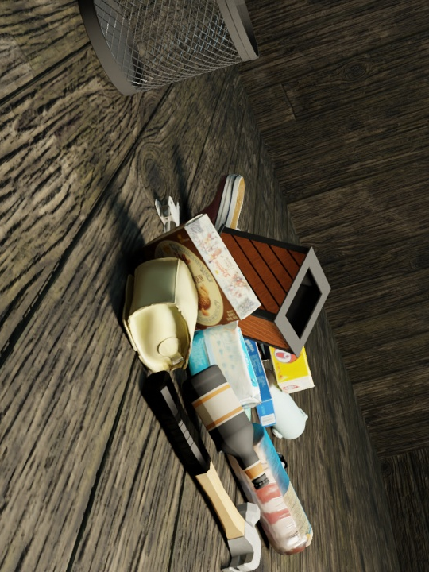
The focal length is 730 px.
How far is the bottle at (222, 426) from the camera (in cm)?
102.5
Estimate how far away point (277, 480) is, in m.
1.143
